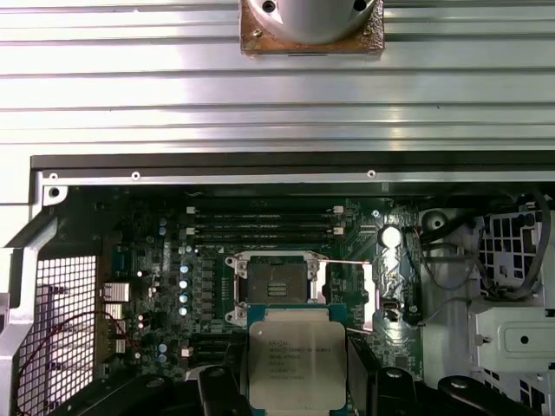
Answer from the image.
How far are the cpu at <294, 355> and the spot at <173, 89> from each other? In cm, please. 33.0 centimetres
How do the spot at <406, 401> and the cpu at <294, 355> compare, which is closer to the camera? the spot at <406, 401>
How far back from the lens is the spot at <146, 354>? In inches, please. 13.3 inches
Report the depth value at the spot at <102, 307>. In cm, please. 31.7 centimetres
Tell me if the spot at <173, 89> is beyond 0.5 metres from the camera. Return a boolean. false
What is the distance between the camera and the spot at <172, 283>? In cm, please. 34.2 centimetres
